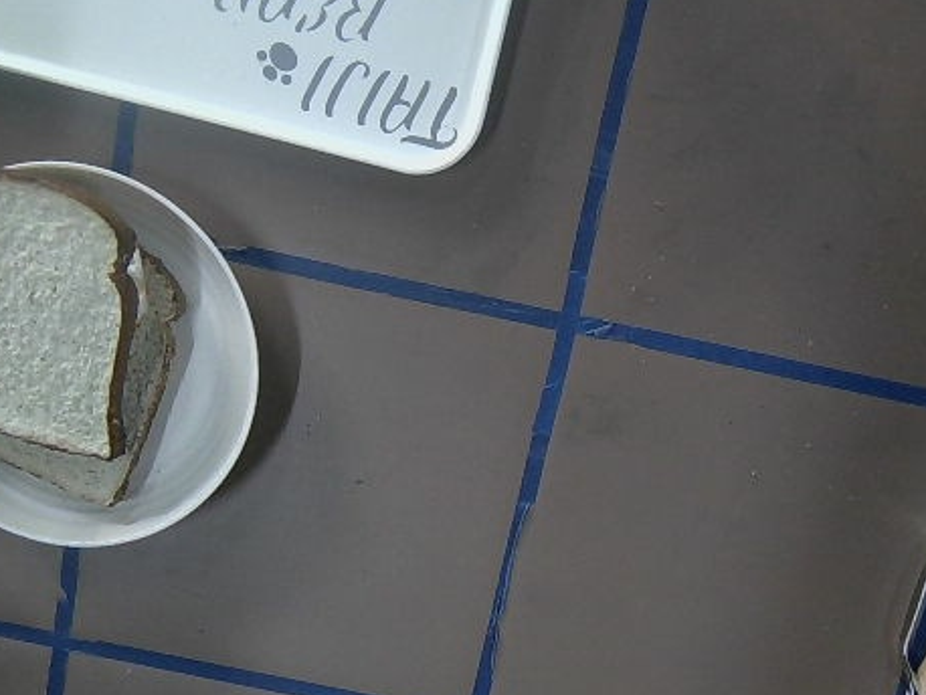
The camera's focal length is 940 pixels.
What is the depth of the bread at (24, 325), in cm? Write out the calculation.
True size ≈ 13.0 cm
Edges: (15, 436), (38, 180)
Apparent size = √((38 - 15)² + (436 - 180)²) = 257 px
Distance from the camera = focal length · true size / apparent size = 940 · 13.0 / 257 = 47.5 cm
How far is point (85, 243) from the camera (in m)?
0.446
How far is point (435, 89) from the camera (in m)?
0.474
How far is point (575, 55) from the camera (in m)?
0.471
